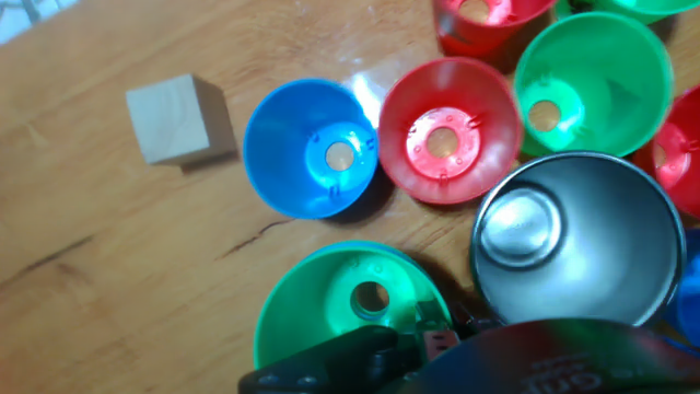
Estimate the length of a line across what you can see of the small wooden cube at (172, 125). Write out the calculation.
Physical size ≈ 6.5 cm
Endpoints: (136, 136), (226, 110)
Apparent size = sqrt((226 - 136)^2 + (136 - 110)^2) = 94 px
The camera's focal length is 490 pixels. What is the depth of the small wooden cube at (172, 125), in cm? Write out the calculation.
Depth = focal length * physical size / apparent size = 490 * 6.5 / 94 = 33.9 cm
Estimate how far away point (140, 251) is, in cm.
38.7
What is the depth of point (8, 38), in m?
0.388
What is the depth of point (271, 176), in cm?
29.8
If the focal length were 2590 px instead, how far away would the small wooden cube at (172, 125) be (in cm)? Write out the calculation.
Depth = focal length * physical size / apparent size = 2590 * 6.5 / 94 = 179.1 cm
